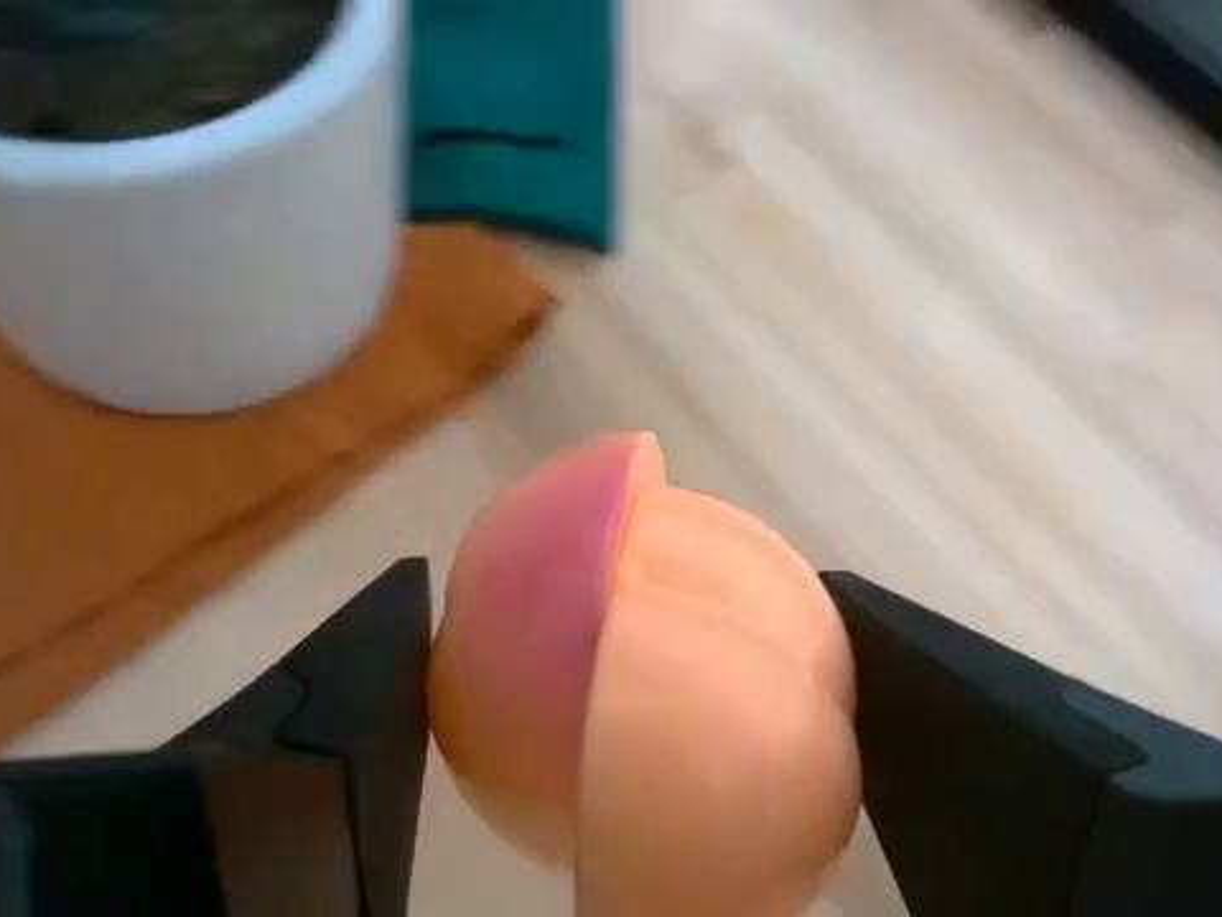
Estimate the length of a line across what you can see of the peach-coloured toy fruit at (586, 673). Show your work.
Actual size: about 4.6 cm
Edges: (431, 673), (851, 673)
Size in pixels = 851 - 431 = 420 px
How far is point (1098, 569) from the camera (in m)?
0.202
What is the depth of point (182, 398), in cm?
17.1
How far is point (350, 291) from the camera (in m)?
0.172
